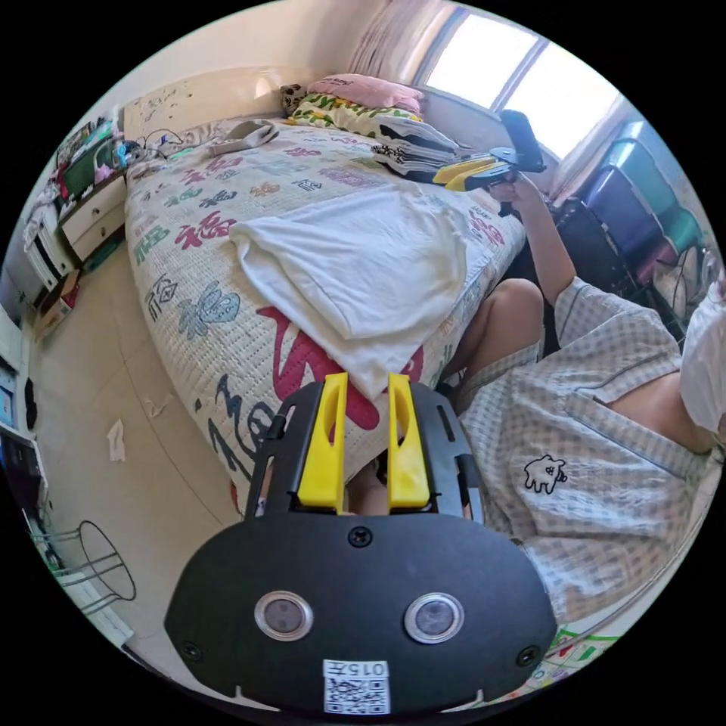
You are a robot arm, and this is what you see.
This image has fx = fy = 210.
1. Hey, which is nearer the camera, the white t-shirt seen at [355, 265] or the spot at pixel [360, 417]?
the spot at pixel [360, 417]
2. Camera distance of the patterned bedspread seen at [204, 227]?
27.4 centimetres
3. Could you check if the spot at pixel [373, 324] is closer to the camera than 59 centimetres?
yep
